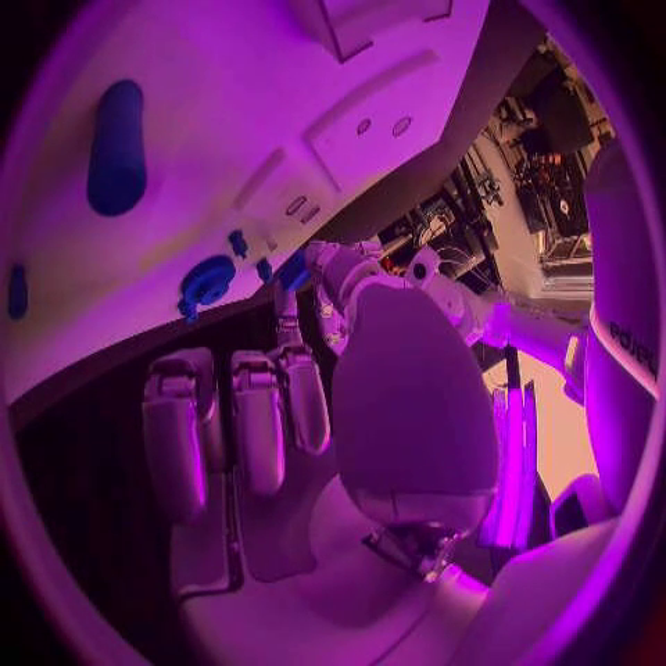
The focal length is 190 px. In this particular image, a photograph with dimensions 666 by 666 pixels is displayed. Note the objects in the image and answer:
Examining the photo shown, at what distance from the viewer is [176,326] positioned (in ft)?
0.766

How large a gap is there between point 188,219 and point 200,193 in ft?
0.066

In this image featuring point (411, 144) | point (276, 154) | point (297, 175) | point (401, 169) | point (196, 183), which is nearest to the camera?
point (196, 183)

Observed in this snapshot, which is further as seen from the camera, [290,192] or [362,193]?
[362,193]

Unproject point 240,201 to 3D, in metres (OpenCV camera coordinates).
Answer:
(-0.065, -0.079, 0.118)

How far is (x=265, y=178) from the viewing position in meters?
0.110

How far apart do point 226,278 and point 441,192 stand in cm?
67.6

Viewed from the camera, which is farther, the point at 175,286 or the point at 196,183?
the point at 175,286

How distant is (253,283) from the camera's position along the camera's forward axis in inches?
11.67

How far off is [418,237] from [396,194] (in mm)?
1184

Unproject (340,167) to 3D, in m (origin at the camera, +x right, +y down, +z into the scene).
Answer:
(0.012, -0.123, 0.147)

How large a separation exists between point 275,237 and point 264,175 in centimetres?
10.2

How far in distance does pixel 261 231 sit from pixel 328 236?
0.174m

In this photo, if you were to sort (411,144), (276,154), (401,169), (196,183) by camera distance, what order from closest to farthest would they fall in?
(196,183), (276,154), (411,144), (401,169)

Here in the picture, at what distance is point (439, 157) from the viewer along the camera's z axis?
0.244 m

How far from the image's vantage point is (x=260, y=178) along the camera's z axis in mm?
110

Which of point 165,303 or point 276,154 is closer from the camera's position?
point 276,154

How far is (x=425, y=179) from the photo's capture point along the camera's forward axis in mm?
323

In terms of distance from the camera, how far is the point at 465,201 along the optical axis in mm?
427

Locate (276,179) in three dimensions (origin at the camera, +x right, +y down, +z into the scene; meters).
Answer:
(-0.037, -0.090, 0.117)

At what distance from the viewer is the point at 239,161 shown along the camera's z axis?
0.297 feet

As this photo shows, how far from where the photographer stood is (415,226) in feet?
4.231
